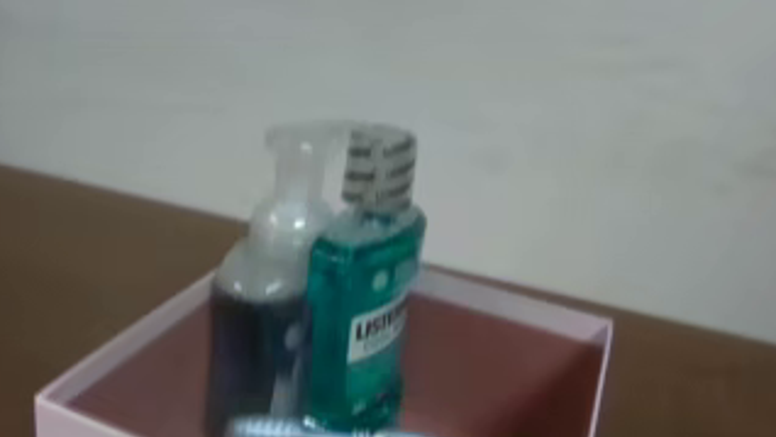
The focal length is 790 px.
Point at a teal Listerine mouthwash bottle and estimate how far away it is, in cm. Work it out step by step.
Position in the image: (367, 252)
Endpoints: (341, 429), (384, 127)
Apparent size = √((384 - 341)² + (429 - 127)²) = 305 px
Real size ≈ 14.8 cm
Depth = focal length × real size / apparent size = 790 × 14.8 / 305 = 38.3 cm
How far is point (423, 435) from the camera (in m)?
0.446
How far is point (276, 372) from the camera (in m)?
0.384
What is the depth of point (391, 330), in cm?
38.5
